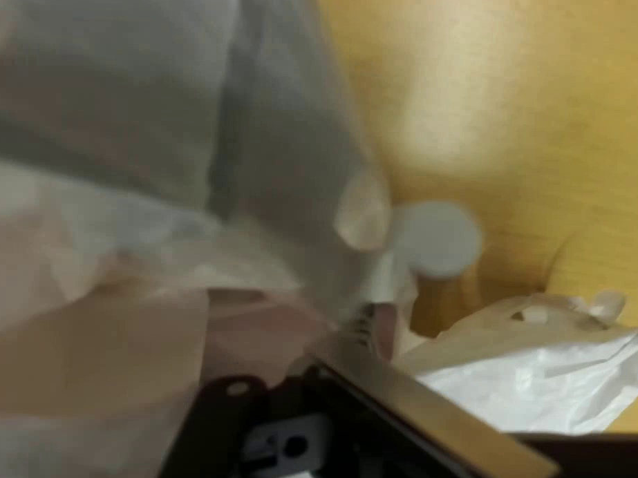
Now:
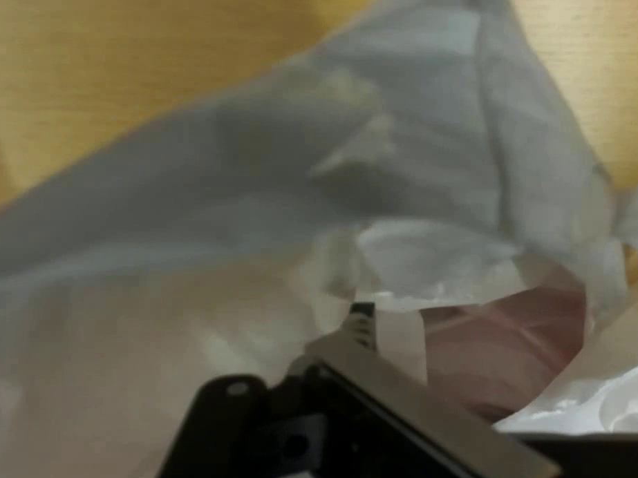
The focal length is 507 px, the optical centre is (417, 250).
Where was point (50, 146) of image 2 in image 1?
out of view
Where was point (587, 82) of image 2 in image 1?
[429, 88]
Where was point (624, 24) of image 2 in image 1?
[471, 39]
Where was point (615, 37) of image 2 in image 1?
[461, 50]
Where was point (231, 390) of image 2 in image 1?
on the gripper
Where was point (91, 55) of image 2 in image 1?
out of view
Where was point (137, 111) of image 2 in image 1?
out of view
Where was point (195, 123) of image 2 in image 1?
out of view
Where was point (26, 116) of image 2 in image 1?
out of view
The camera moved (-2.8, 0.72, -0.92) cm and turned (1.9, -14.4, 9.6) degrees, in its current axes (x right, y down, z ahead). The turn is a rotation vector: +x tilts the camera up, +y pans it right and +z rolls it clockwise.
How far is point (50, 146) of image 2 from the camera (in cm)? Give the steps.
Match in image 1: out of view, so can't triangulate
Estimated depth ≈ 21.3 cm
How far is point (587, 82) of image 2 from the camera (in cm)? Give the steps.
Match in image 1: (429, 88)
Lens distortion: small
Without the rotation = (429, 88) rotated by (-1.9, 14.4, -9.6) degrees = (532, 91)
Disparity in x = 532 − 587 = -55 px
Pixels from centre = 532 − 417 = 115 px
Depth = (focal length × move right − pixels from centre × move ahead) / disparity = (507 × (-2.8) − 115 × (-0.92)) / (-55) = (-1419.6 − (-105.8)) / (-55) = -1313.8 / (-55) = 23.9 cm
